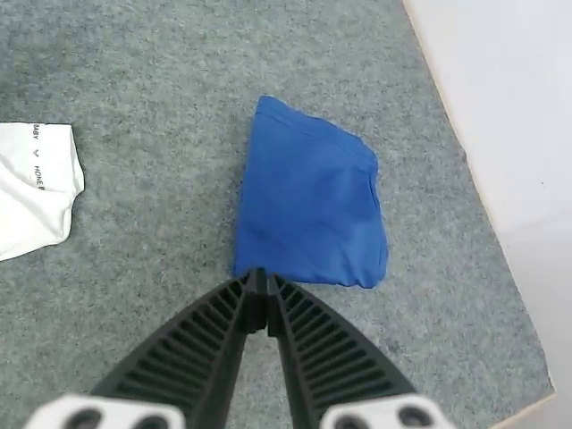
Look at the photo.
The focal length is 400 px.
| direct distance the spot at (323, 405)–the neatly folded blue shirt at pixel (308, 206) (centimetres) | 30.3 |
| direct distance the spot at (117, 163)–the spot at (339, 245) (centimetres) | 20.6 |
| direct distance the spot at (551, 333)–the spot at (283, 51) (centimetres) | 43.8 |
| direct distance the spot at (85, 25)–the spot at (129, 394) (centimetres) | 39.2 |
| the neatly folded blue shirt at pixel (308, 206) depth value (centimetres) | 37.9 |
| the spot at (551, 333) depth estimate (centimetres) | 45.4 |
